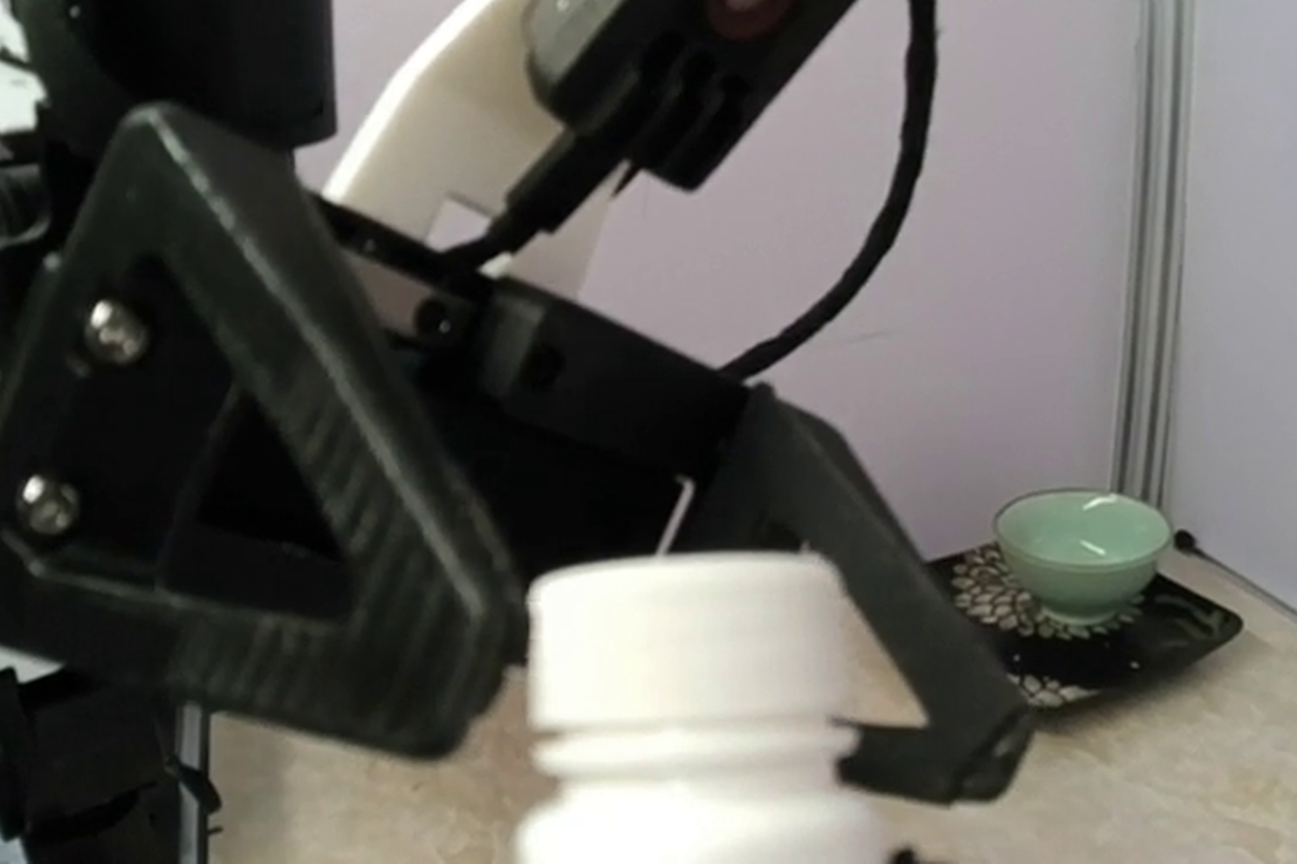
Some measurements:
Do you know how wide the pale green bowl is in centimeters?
Probably around 11.3cm.

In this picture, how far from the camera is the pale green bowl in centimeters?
79.7cm from the camera.

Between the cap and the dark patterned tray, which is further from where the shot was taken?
Farther: the dark patterned tray

